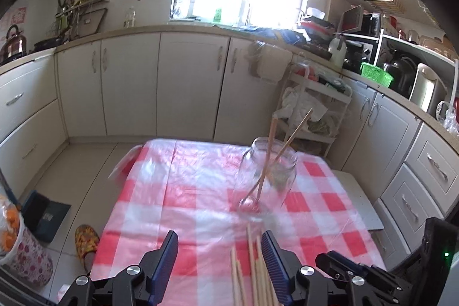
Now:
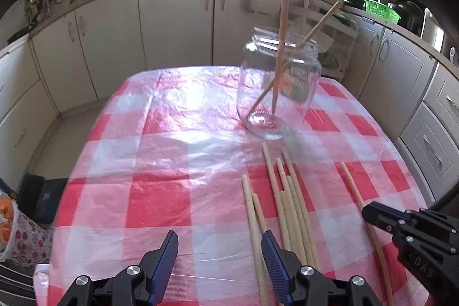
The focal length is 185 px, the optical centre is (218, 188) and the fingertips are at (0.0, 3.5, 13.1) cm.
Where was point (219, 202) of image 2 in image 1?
[215, 264]
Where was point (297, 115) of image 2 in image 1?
[277, 200]
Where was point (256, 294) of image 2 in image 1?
out of view
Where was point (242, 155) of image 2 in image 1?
[232, 232]
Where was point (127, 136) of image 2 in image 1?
[151, 205]
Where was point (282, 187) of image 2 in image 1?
[257, 256]
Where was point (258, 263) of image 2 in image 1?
[236, 302]
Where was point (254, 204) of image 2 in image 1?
[237, 266]
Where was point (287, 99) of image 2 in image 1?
[271, 187]
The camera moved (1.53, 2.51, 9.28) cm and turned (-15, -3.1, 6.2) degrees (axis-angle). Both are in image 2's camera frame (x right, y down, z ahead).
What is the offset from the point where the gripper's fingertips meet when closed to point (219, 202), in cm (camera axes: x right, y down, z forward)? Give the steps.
Same point in image 1: (215, 264)
Lens distortion: small
With the camera's turn undone = (215, 264) rotated by (15, 3.1, -6.2) degrees = (230, 211)
Parallax in x = 230 − 219 = 11 px
Pixels from centre = 230 − 218 = 12 px
Depth = (focal length × move right − pixels from centre × move ahead) ÷ parallax = (185 × 1.53 − 12 × 9.28) ÷ 11 = (283.05 − 111.36) ÷ 11 = 171.69 ÷ 11 = 15.6 cm
Right of the camera = (x − centre x) × depth ÷ focal length = (219 − 218) × 15.6 ÷ 185 = 0.1 cm
Down from the camera = (y − centre y) × depth ÷ focal length = (202 − 188) × 15.6 ÷ 185 = 1.2 cm
From the fingertips = (right, down, depth) − fingertips = (0.1, 1.2, 15.6) − (0.0, 3.5, 13.1) = (0.1, -2.3, 2.5) cm
Is that point where the fingertips would close? no
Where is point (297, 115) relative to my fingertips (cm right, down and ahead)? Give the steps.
Same point in image 1: (277, 200)
Lens distortion: too large to triangulate
Estimated depth ≈ 17.4 cm
Right of the camera ≈ 8.4 cm
Down from the camera ≈ -7.7 cm
From the fingertips = (right, down, depth) − fingertips = (8.4, -7.7, 17.4) − (0.0, 3.5, 13.1) = (8.4, -11.2, 4.3) cm
Is that point where the fingertips would close? no
